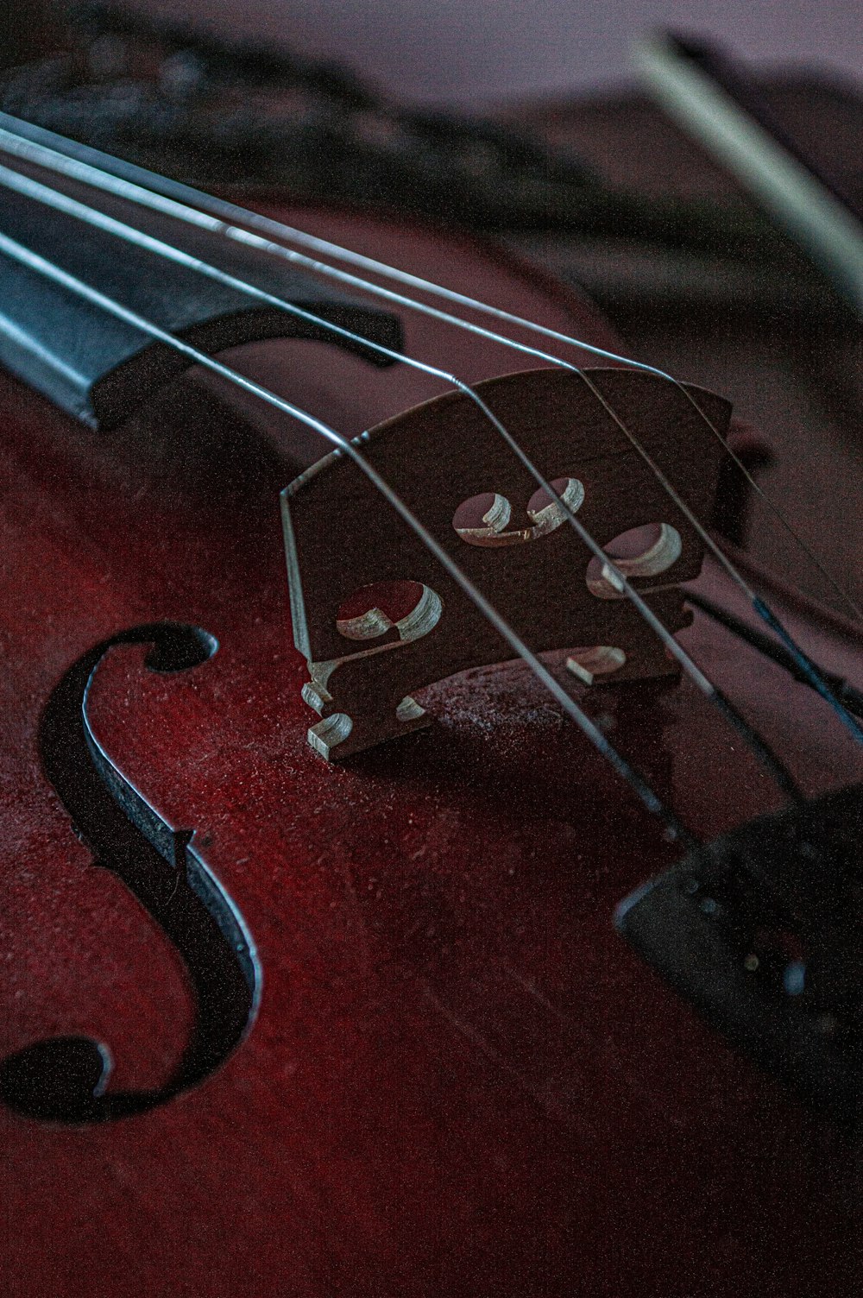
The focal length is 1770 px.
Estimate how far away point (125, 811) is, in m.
0.162
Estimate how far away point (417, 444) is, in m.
0.149
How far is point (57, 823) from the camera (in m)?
0.159
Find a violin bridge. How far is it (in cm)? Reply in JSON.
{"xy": [496, 544], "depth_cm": 15.8}
